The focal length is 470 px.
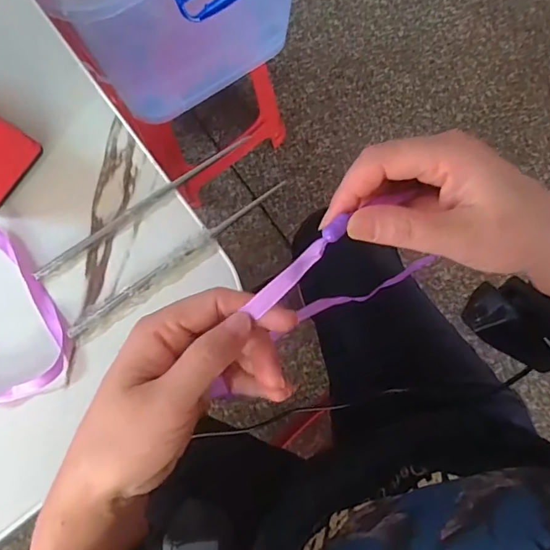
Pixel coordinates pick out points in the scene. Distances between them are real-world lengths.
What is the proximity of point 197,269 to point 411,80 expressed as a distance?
100.7 centimetres

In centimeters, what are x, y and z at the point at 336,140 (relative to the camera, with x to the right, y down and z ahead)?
(15.1, -32.7, 112.0)

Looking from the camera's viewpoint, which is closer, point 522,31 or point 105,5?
point 105,5

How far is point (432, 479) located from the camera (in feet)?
1.086

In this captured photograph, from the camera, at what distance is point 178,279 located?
0.344 meters

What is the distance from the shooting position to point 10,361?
13.20 inches

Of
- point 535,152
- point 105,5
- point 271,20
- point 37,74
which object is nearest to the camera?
point 37,74

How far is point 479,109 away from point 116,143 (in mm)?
1016

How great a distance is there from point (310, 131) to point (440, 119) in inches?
12.59

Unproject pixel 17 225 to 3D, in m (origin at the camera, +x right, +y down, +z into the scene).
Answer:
(-0.187, -0.037, 0.354)

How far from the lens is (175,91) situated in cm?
68.7

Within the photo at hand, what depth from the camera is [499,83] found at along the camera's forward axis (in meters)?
1.118

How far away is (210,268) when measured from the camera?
0.348 meters

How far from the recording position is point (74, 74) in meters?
0.382

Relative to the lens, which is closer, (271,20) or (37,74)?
(37,74)

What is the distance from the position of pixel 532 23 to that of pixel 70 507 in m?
1.411

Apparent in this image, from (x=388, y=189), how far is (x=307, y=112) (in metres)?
0.950

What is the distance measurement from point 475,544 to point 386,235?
13.8cm

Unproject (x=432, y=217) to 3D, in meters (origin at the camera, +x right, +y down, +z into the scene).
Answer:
(0.071, -0.026, 0.210)

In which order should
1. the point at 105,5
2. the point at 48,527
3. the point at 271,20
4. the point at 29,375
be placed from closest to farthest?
1. the point at 48,527
2. the point at 29,375
3. the point at 105,5
4. the point at 271,20

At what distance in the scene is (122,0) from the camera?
0.436m

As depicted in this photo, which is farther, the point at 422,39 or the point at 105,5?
the point at 422,39

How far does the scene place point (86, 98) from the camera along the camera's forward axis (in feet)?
1.237
